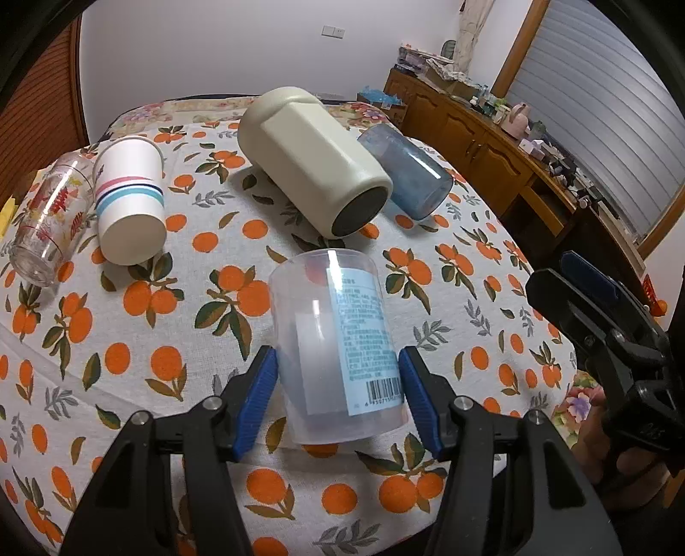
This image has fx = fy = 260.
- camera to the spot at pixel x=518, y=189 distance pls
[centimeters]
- 104.9 cm
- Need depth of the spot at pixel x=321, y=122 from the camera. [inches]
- 7.0 in
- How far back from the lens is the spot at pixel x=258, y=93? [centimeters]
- 157.3 cm
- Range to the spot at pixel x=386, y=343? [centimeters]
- 10.6 cm
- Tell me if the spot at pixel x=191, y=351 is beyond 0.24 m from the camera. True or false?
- false
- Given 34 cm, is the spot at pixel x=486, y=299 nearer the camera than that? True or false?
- true
